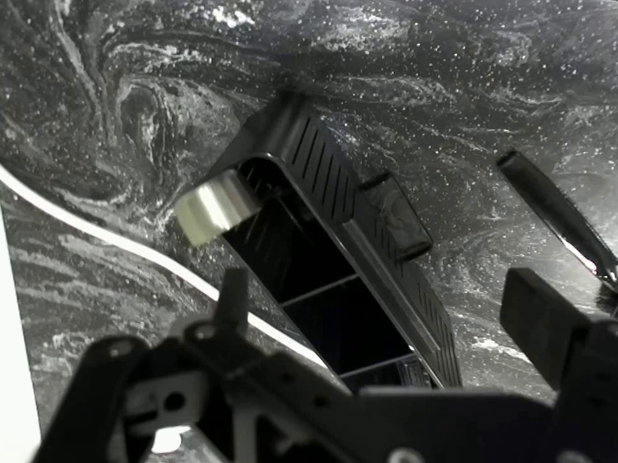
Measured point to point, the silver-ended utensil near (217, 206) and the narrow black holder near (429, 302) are 0.212 m apart.
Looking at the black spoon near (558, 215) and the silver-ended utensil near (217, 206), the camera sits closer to the silver-ended utensil.
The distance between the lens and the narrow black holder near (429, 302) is 0.379 m.
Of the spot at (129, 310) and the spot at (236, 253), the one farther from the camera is the spot at (129, 310).
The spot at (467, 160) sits 0.350 m from the camera.
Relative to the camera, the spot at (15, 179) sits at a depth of 0.403 m.
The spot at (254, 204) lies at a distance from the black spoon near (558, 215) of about 0.239 m.
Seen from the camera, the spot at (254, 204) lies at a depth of 0.247 m.
